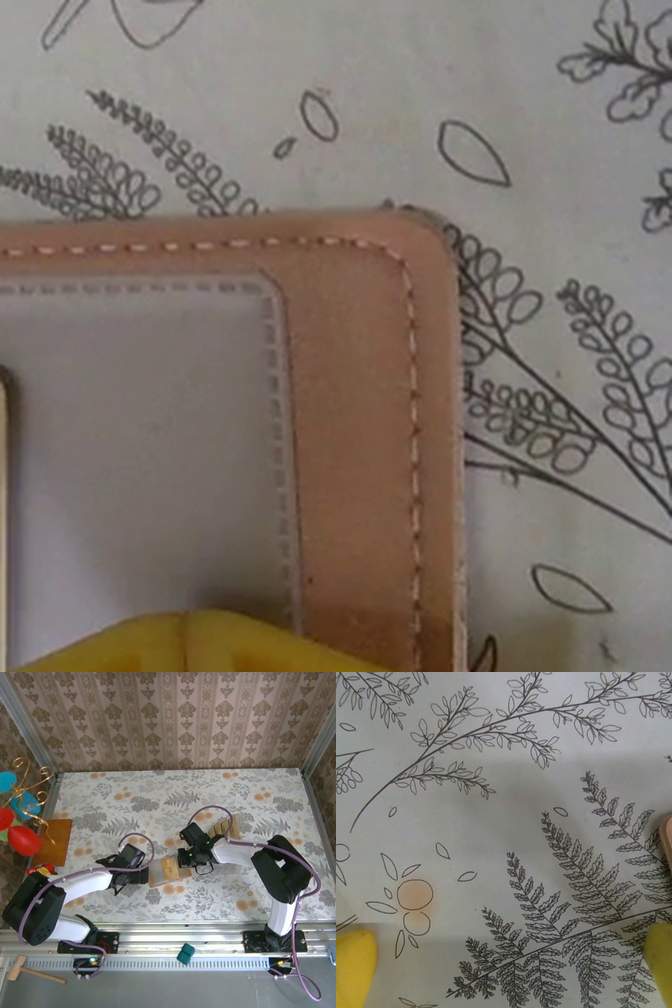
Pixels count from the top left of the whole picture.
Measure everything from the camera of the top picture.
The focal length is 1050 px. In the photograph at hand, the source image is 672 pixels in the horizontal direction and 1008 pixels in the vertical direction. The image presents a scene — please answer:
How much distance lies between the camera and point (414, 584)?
93 millimetres

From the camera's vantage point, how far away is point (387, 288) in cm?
8.9

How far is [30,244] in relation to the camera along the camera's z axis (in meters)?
0.10

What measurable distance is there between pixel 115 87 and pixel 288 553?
0.04m

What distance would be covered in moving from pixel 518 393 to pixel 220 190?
0.03 metres

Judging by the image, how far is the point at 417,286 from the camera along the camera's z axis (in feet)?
0.29

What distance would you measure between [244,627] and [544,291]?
0.120ft

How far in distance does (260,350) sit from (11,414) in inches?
1.02

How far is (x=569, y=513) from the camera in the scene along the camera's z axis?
3.55 inches

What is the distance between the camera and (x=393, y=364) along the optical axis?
0.09m

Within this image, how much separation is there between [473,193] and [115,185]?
32mm

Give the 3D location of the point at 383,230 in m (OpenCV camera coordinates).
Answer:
(0.004, -0.009, 0.089)

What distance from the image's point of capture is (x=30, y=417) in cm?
9.7

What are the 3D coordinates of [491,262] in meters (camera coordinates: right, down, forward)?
(0.012, -0.006, 0.088)

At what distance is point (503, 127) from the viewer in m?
0.09

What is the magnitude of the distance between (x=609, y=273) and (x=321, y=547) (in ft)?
0.11

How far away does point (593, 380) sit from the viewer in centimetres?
8.8

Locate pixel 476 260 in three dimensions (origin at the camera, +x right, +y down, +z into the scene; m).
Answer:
(0.011, -0.006, 0.088)
